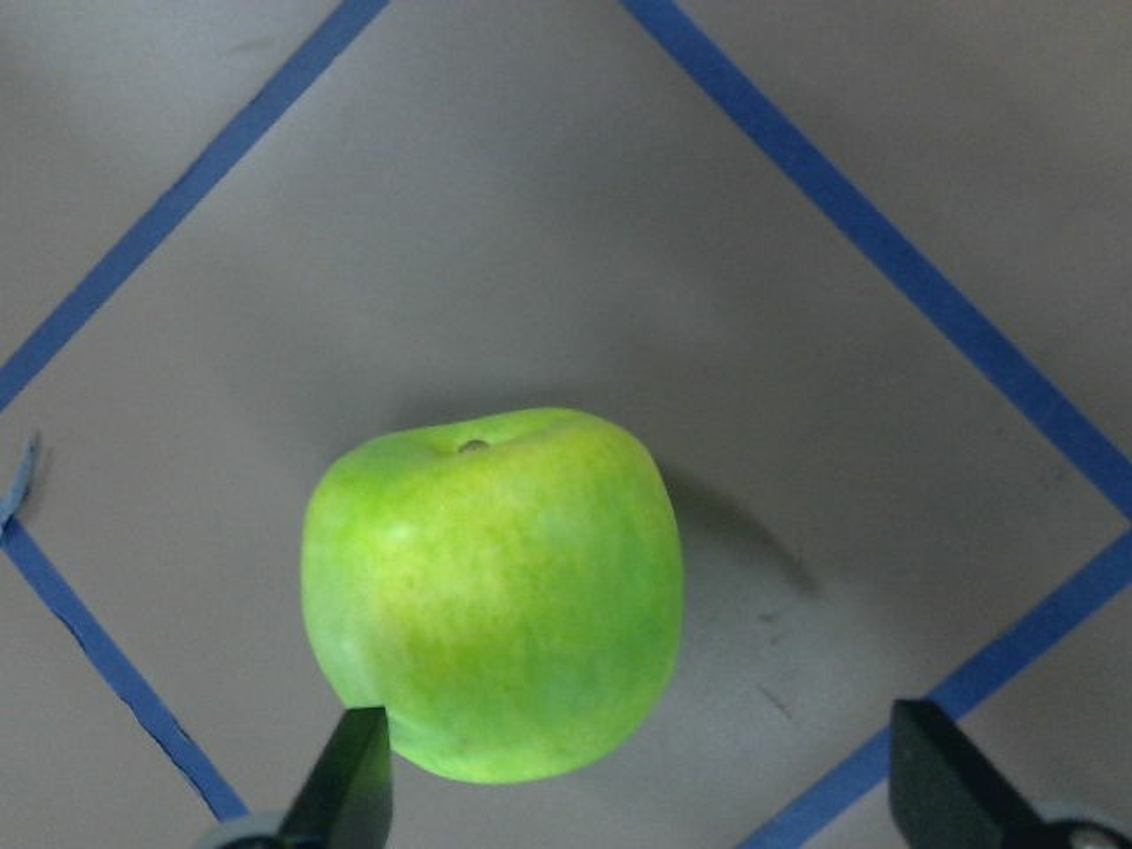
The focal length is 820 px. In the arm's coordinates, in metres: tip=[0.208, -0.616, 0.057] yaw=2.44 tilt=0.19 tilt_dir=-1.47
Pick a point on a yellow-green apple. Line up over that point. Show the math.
Yellow-green apple: pixel (494, 595)
Going straight down, the gripper lands at: (634, 721)
Error right in the image ≈ -0.022 m
Error up in the image ≈ 0.028 m
Image right, in the arm's axes = (cos(yaw), sin(yaw)) = (cos(2.44), sin(2.44)) = (-0.764, 0.645)
Image up, in the arm's axes = (-sin(yaw), cos(yaw)) = (-0.645, -0.764)
Move = error right × image right + error up × image up = -0.022 × (-0.764, 0.645) + 0.028 × (-0.645, -0.764) = (-0.001, -0.036) m
Goal = tip + move = (0.208, -0.616) + (-0.001, -0.036) = (0.207, -0.652) m
Distance to move = √((-0.001)² + (-0.036)²) = 0.036 m
Lined up already (within 0.02 m)? 0.036 ≥ 0.02, so no
